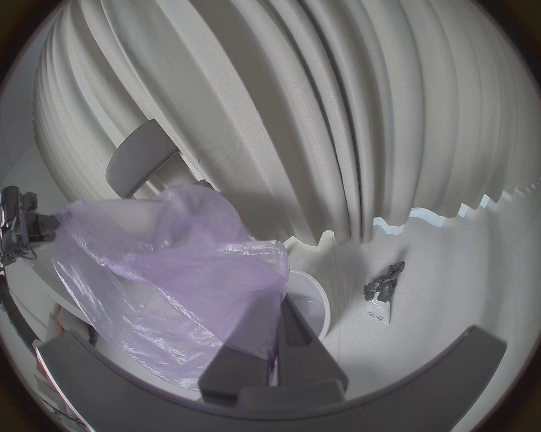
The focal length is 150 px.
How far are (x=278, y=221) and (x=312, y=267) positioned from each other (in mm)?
244

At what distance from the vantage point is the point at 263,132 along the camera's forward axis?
0.324 m

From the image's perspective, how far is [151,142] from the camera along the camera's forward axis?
47.3cm

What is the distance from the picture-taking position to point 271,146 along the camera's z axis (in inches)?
13.51

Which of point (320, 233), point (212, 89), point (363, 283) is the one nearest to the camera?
point (212, 89)

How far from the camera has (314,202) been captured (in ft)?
1.689

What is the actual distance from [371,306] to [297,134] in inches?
21.95

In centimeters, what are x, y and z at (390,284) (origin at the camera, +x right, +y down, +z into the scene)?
(30.4, 17.0, 28.1)

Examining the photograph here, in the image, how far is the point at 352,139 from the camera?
27.2cm

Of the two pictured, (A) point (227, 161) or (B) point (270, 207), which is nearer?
(A) point (227, 161)

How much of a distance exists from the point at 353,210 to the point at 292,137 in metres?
0.287

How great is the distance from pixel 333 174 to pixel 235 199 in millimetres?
327

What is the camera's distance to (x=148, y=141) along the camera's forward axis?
0.467 meters

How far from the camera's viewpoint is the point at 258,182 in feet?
1.685

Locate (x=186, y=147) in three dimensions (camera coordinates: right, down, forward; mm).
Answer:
(-239, -195, 353)

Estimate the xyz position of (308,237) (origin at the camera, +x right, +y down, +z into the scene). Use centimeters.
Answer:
(15.5, 8.4, 58.4)

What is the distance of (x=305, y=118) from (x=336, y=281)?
1.767 ft

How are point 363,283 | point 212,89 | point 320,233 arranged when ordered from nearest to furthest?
point 212,89, point 363,283, point 320,233

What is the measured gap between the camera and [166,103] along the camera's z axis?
27.5 cm

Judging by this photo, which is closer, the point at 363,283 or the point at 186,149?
the point at 186,149

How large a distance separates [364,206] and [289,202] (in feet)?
0.795

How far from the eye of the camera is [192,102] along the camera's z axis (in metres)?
0.307
